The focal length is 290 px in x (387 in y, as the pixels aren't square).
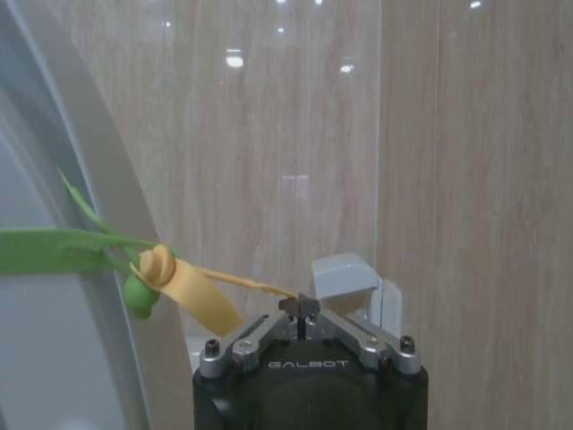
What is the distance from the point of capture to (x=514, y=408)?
0.26 meters

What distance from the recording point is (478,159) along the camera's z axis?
322mm

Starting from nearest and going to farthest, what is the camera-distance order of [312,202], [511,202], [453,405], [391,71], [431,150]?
[511,202] < [453,405] < [431,150] < [391,71] < [312,202]

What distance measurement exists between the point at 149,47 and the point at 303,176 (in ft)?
1.36

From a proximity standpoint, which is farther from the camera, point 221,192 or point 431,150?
point 221,192

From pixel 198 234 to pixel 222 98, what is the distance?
0.24 m

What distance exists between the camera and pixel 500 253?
284mm

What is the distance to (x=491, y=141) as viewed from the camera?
0.30 m

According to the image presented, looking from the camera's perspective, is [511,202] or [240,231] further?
[240,231]

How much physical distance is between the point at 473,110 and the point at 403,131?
19.3cm

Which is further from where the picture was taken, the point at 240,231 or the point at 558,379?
the point at 240,231

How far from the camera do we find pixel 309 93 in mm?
681

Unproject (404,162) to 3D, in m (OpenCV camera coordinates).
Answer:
(0.200, -0.079, 0.516)

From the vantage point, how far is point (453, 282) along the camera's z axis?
360 mm

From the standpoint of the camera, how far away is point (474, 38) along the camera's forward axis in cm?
33.6

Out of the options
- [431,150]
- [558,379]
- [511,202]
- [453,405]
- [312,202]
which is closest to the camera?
[558,379]

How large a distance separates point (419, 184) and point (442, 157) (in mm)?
68

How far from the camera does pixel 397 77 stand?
1.844 ft

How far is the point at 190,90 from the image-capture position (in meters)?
0.66

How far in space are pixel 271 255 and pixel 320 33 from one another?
405mm

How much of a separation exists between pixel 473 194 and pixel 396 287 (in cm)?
22.8

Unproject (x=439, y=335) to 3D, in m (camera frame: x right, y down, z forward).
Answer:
(0.196, 0.113, 0.385)

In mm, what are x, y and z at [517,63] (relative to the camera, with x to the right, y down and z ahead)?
(213, -112, 273)
